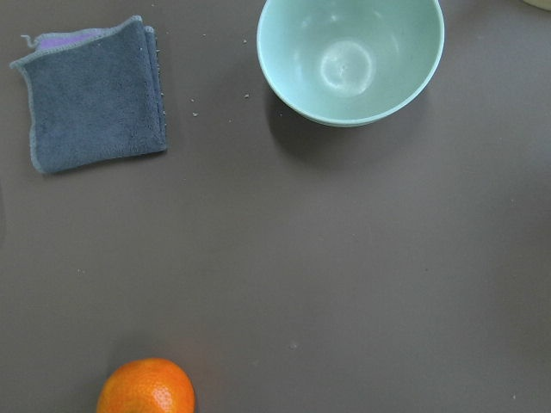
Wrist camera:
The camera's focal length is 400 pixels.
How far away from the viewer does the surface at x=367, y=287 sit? 0.328 m.
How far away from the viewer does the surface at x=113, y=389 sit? 0.293 m.
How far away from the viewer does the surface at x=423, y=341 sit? 0.319 m.
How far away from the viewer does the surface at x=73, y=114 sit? 0.369 m.
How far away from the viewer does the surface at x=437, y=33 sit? 0.286 m.
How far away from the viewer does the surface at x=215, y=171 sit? 0.354 m.
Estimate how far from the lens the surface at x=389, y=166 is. 0.336 m.
